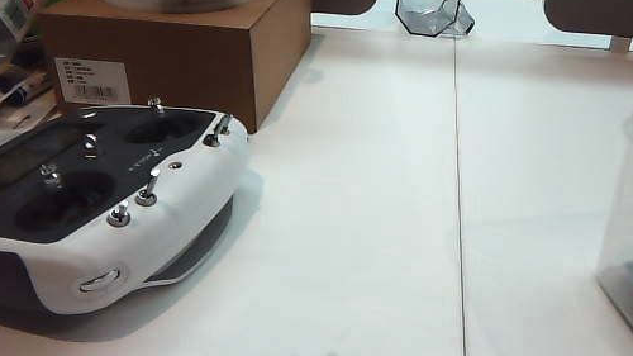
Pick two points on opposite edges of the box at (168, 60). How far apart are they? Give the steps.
True size ≈ 26.3 cm
Edge pixels: (53, 78), (310, 39)
Size in the image = √((310 - 53)² + (78 - 39)²) = 260 px
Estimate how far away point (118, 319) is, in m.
0.302
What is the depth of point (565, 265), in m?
0.358
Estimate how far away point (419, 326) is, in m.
0.309
